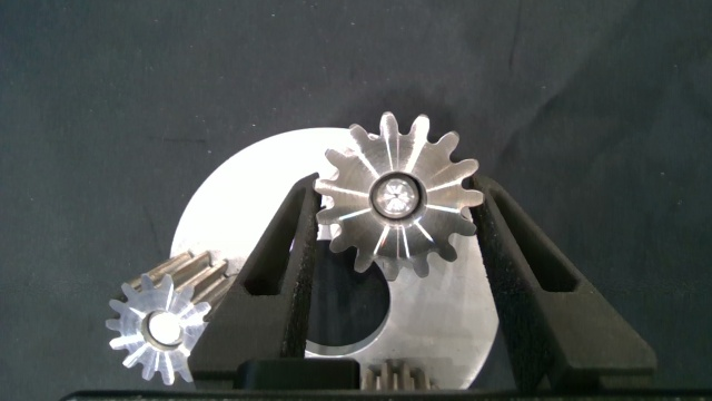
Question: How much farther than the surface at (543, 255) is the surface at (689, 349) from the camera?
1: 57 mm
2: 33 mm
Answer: 1: 57 mm

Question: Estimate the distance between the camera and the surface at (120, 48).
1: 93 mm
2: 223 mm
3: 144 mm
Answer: 3: 144 mm

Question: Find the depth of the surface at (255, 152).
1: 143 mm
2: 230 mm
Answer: 1: 143 mm

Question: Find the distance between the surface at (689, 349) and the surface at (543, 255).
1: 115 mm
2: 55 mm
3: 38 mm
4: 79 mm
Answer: 1: 115 mm

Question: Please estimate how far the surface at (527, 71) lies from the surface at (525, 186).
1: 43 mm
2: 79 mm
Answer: 1: 43 mm

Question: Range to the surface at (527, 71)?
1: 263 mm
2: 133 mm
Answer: 2: 133 mm

